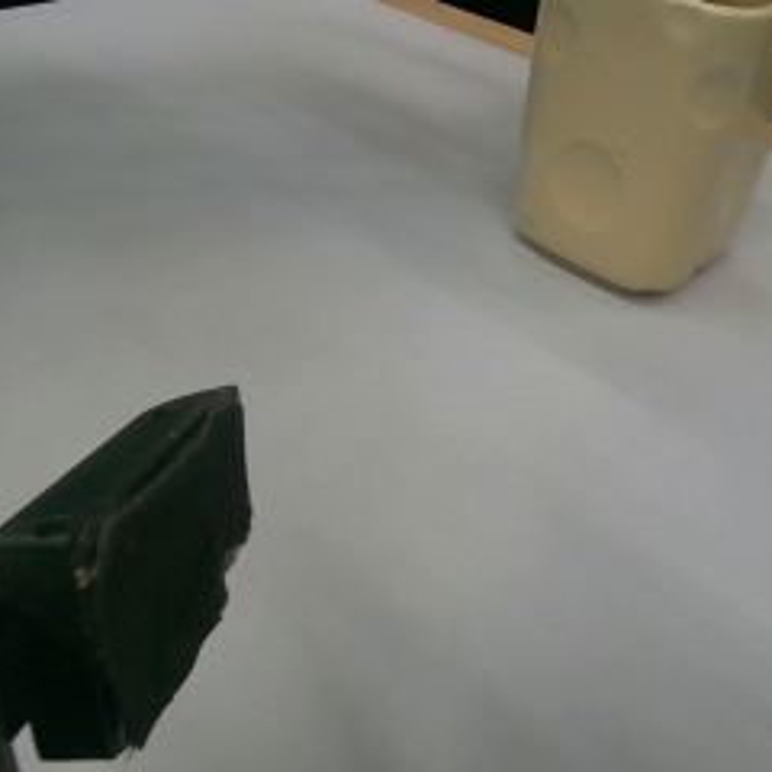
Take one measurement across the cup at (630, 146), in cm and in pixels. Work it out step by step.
Real size ≈ 9.4 cm
Endpoints: (522, 146), (770, 146)
Apparent size = 770 − 522 = 248 px
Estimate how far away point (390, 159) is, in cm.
35.3
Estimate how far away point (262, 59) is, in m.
0.43
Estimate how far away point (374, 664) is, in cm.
16.7
